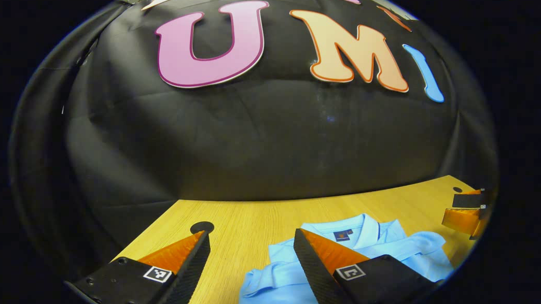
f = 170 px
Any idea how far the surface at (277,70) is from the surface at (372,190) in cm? Roughly 41.7 cm.
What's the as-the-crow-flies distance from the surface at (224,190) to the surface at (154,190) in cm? Roughly 20.5 cm.
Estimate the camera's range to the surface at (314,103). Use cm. Roughly 33.7 cm.
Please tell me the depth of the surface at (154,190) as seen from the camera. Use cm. Roughly 36.3 cm.
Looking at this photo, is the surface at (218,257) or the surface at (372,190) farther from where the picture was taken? The surface at (372,190).
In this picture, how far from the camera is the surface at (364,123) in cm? Roughly 34.5 cm.
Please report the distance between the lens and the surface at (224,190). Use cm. Roughly 38.3 cm.
